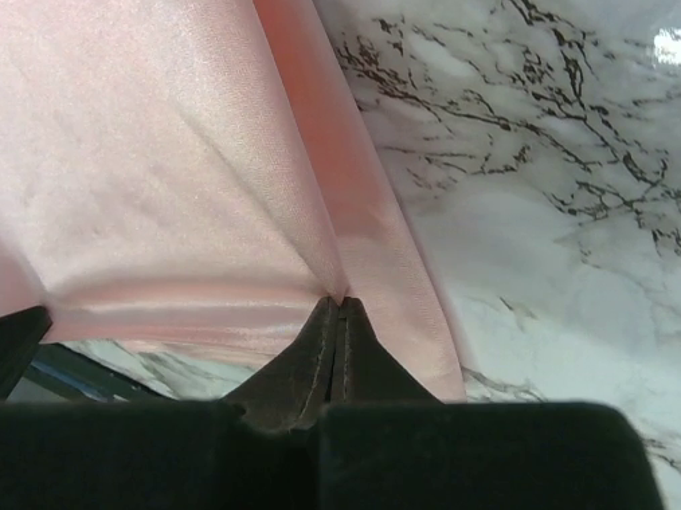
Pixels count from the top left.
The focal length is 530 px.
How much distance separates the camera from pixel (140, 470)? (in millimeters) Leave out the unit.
32
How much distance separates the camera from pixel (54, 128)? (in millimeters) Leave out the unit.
186
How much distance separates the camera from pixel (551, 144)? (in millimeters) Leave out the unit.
130
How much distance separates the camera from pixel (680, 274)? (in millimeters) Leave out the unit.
142
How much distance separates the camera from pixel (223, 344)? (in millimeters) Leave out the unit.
227
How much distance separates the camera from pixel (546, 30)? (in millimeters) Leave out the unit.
111
